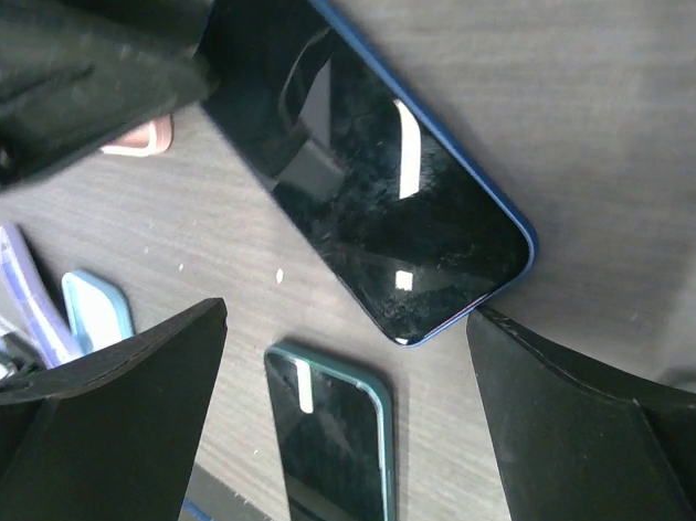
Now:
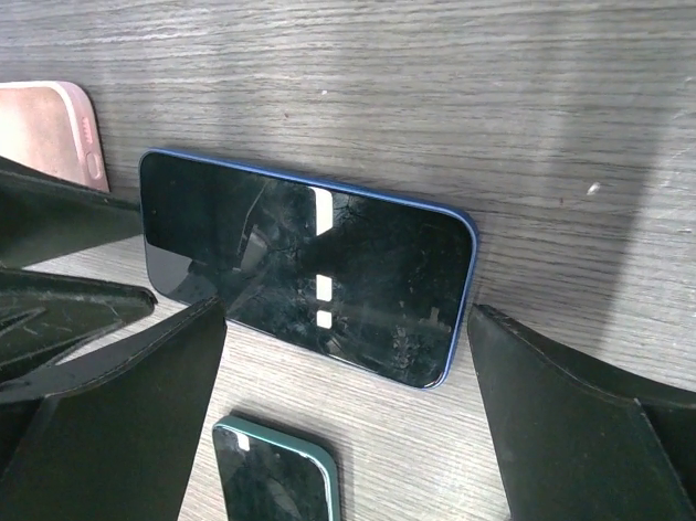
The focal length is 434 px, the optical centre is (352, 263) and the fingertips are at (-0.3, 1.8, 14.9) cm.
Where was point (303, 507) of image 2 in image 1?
[353, 440]
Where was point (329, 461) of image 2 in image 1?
[384, 393]
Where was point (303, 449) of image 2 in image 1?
[356, 379]
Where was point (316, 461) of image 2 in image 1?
[369, 393]
